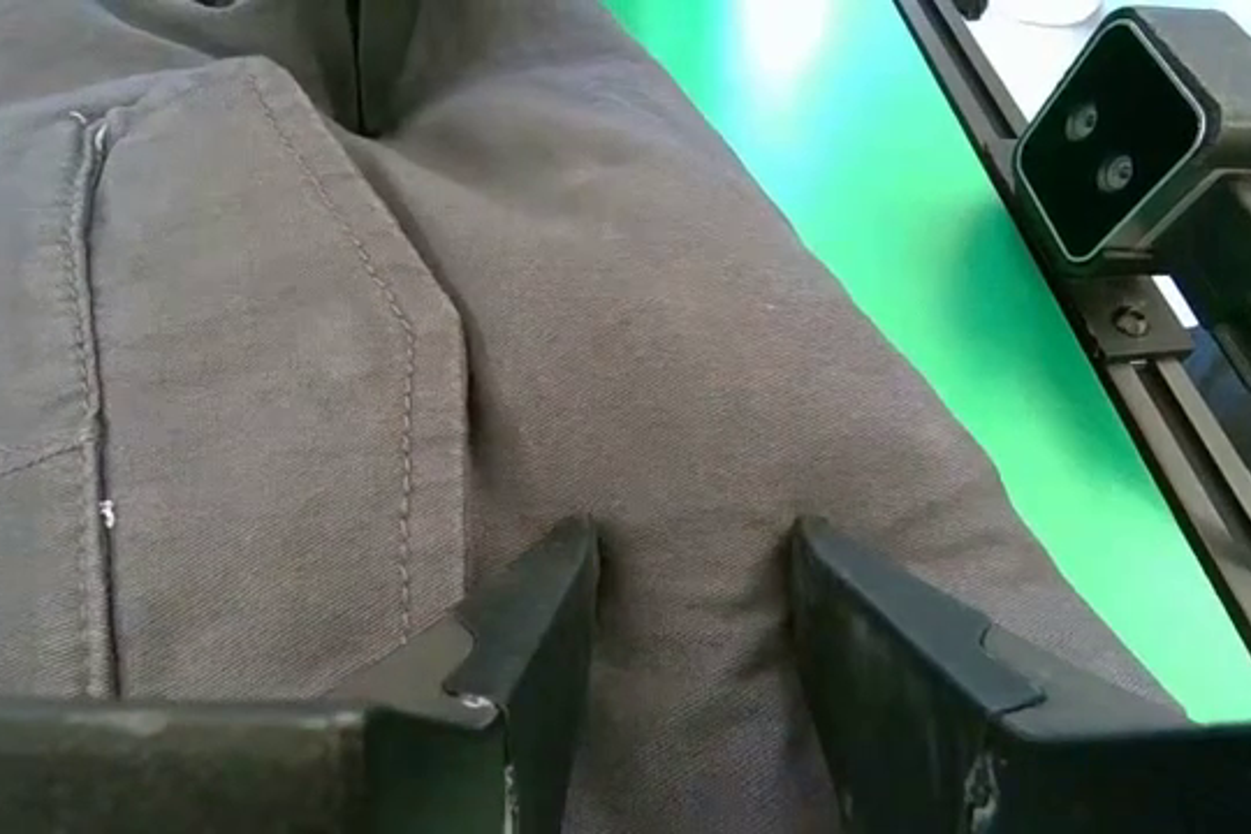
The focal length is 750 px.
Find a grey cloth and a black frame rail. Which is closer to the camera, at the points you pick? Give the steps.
Grey cloth: pixel (318, 348), depth ~ 12.1 cm
Black frame rail: pixel (1131, 334), depth ~ 18.5 cm
Compare the depths: 12.1 < 18.5
Answer: grey cloth
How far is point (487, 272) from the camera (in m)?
0.128
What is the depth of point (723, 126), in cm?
22.4
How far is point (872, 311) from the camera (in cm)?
19.0
